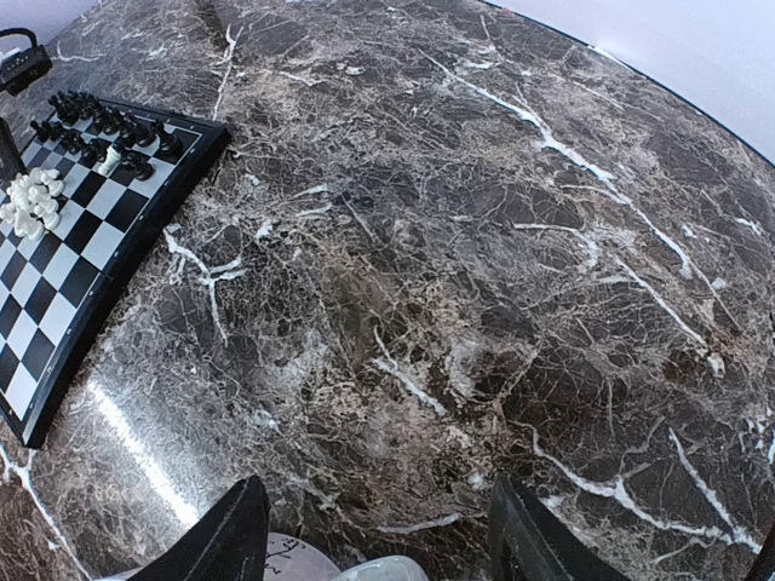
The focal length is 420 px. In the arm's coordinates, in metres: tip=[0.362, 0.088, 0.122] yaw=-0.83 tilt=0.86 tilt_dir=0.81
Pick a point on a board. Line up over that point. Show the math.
Board: at (63, 281)
Where the gripper would land: (397, 481)
Gap right in the image ~ -0.246 m
Gap up in the image ~ 0.118 m
Image right, in the arm's axes = (cos(yaw), sin(yaw)) = (cos(-0.83), sin(-0.83)) = (0.675, -0.738)
Image up, in the arm's axes = (-sin(yaw), cos(yaw)) = (0.738, 0.675)
Move = gap right * image right + gap up * image up = -0.246 * (0.675, -0.738) + 0.118 * (0.738, 0.675) = (-0.079, 0.261) m
Target = tip + move = (0.362, 0.088) + (-0.079, 0.261) = (0.283, 0.349) m
Distance to move = sqrt((-0.079)**2 + 0.261**2) = 0.273 m
Lined up before the move (within 0.02 m)? 0.273 >= 0.02, so no
